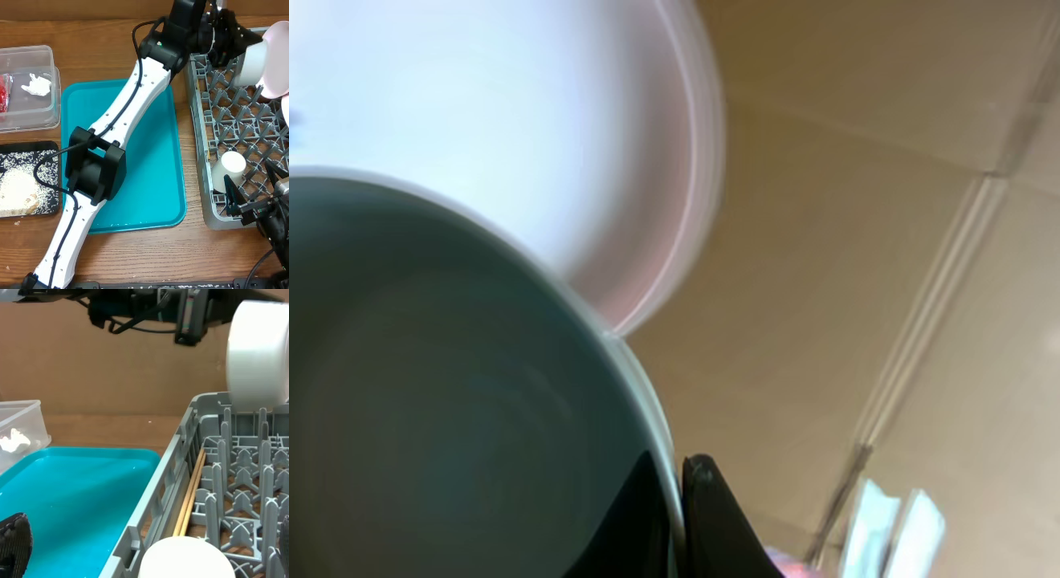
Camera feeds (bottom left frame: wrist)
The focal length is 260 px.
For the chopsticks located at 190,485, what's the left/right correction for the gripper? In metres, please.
Right 0.048 m.
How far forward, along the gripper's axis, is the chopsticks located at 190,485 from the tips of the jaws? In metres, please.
Around 0.219 m.
